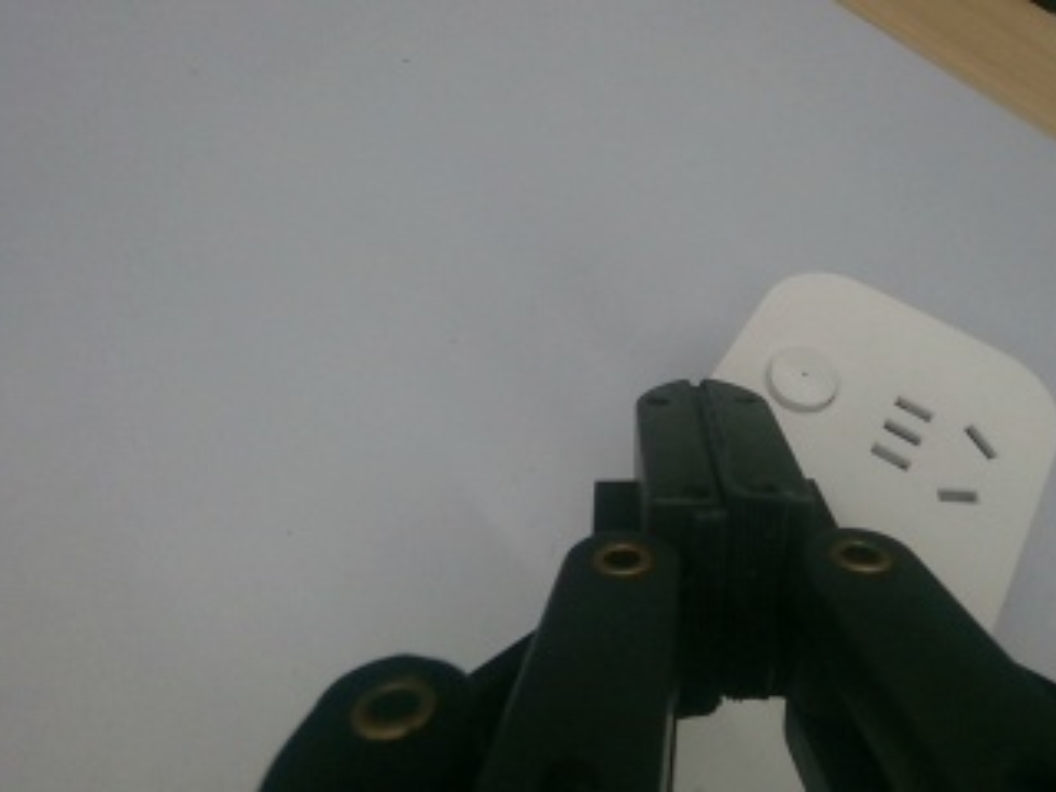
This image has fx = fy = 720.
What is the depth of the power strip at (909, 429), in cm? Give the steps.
True size ≈ 6.7 cm
Edge pixels: (754, 319), (1031, 516)
Size in the image = sqrt((1031 - 754)^2 + (516 - 319)^2) = 340 px
Depth = focal length * true size / size in the image = 720 * 6.7 / 340 = 14.2 cm
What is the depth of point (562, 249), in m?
0.207
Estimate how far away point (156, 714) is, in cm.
14.2
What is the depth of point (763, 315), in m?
0.158
